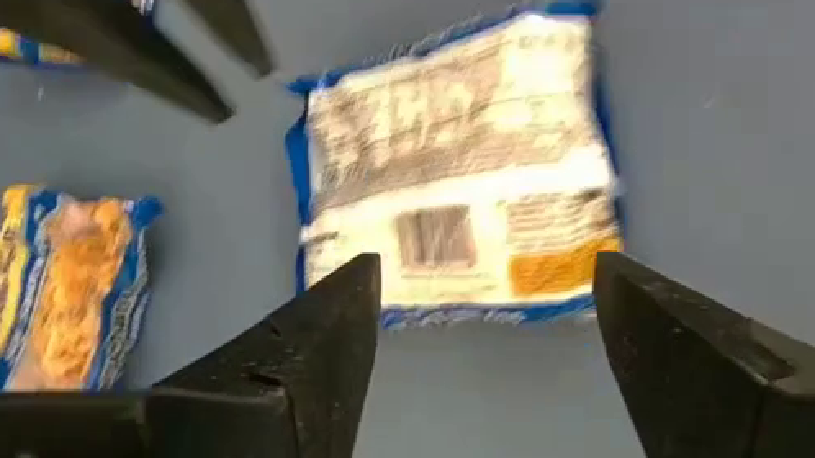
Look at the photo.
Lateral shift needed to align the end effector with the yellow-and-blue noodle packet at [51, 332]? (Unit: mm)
That's 199 millimetres to the left.
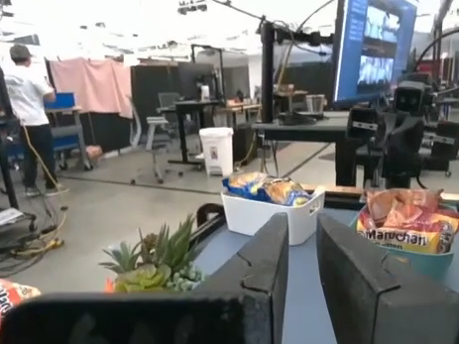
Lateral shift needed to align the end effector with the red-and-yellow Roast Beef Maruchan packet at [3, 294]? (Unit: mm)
That's 212 millimetres to the left.
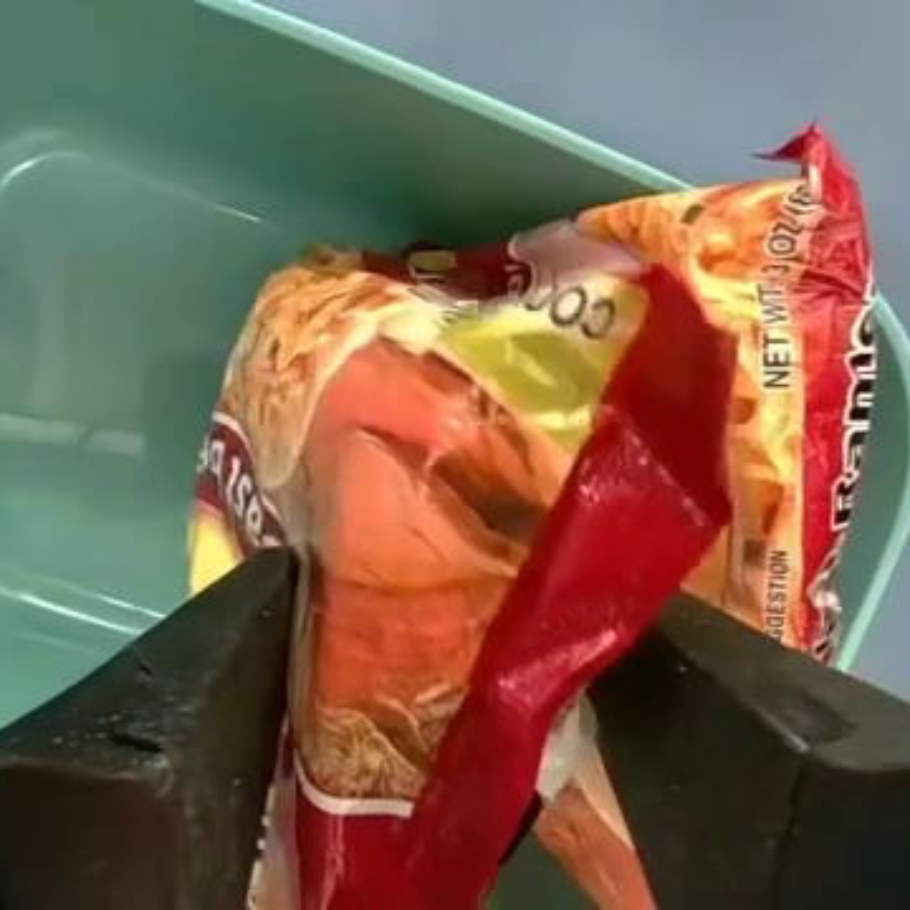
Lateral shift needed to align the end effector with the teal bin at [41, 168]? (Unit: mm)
That's 89 millimetres to the left.
